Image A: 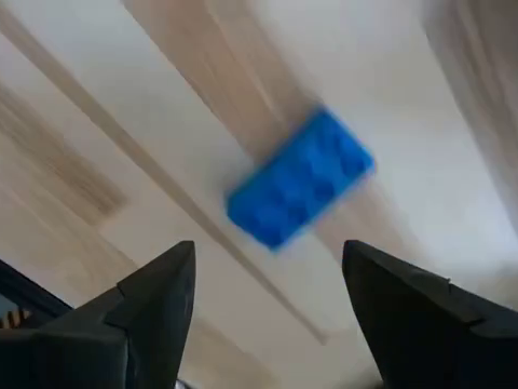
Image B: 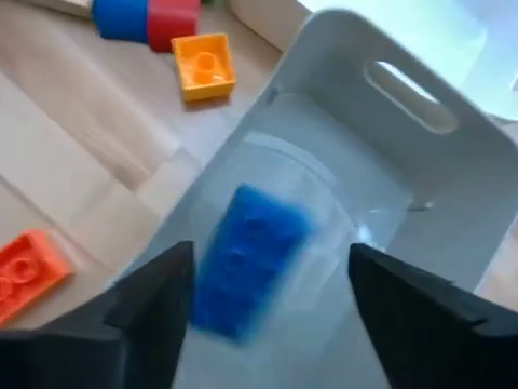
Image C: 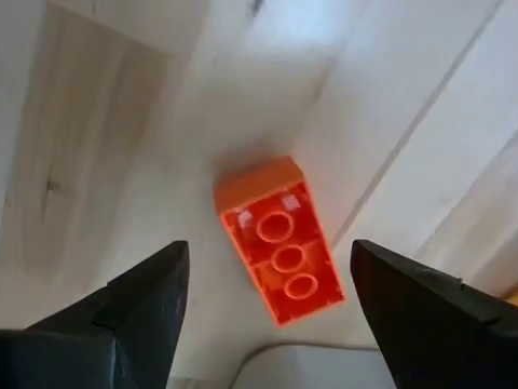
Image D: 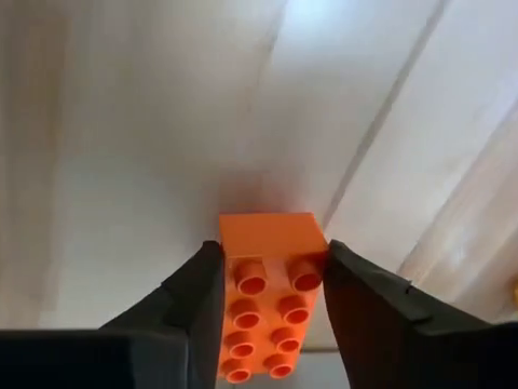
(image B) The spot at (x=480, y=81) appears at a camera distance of 9.7 inches.
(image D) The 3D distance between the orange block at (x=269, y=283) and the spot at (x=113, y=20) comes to 3.2 inches.
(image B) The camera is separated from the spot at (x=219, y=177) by 8.8 inches.
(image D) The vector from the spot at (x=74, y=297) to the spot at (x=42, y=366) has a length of 4.3 inches.
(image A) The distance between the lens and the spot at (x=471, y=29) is 5.9 inches.
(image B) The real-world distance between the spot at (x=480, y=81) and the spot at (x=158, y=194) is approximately 9.1 inches.
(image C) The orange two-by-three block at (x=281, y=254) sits 4.9 inches from the camera.
